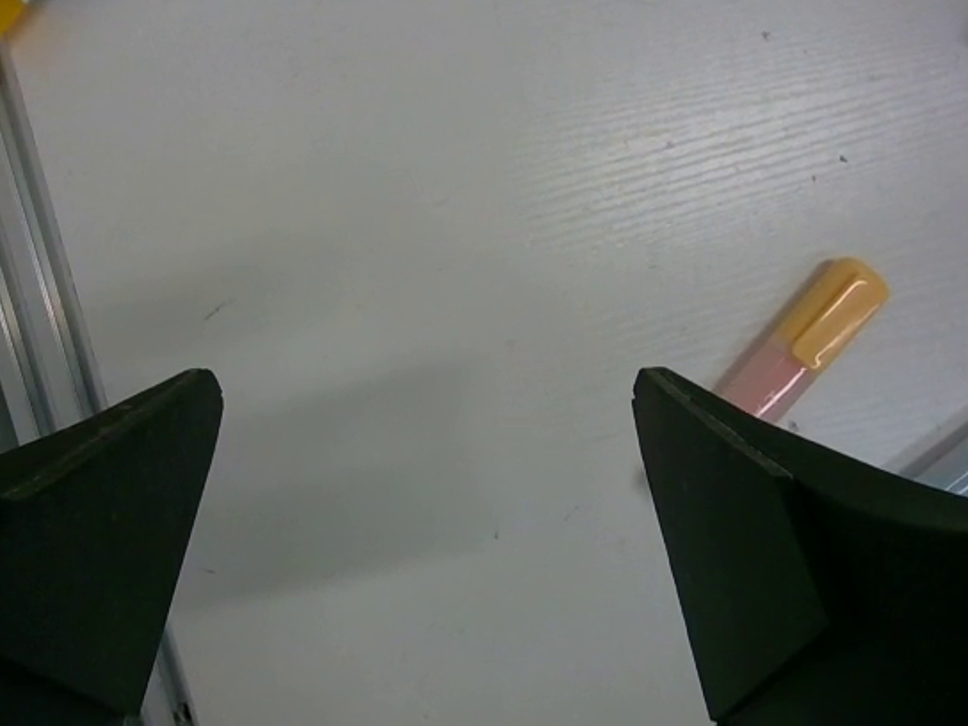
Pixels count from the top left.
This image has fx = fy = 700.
> Relative to the hand, does the highlighter seen at column 764, row 383 fall on the left or right? Answer in JSON.
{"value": "right"}
> Along the line the hand is pointing, how far ahead of the fingertips does the highlighter seen at column 764, row 383 lie? Report lengths in centimeters. Answer in JSON.
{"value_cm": 6.3}
